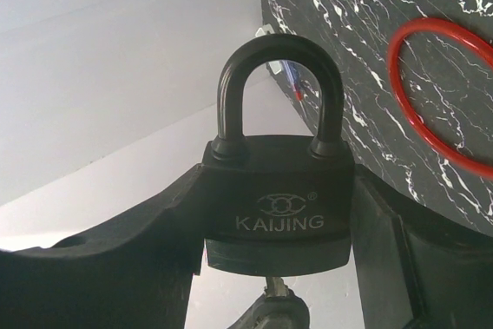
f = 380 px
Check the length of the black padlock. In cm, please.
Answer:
8.9
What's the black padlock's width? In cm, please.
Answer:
5.4
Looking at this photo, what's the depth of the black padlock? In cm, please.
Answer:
12.8
